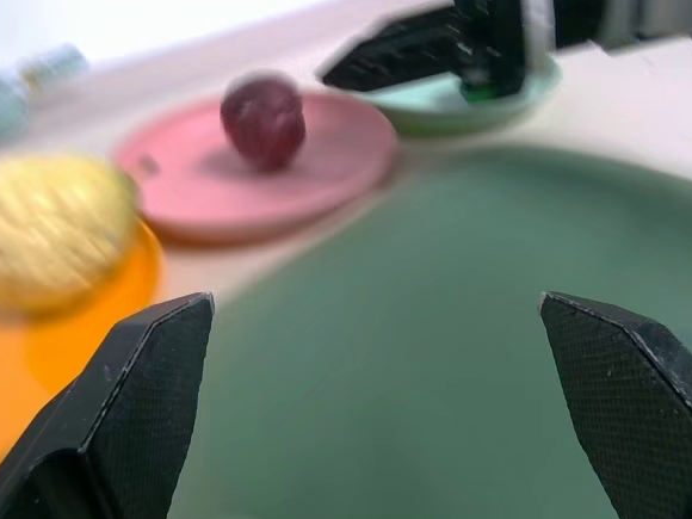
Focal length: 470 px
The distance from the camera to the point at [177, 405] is 7.9 centimeters.
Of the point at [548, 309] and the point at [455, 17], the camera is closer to the point at [548, 309].
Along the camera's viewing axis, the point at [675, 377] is 6.5 centimeters out.
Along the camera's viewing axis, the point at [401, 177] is 31.8 centimeters out.
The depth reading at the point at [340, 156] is 33.9 centimeters.
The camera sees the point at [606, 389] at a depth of 7.9 centimeters.
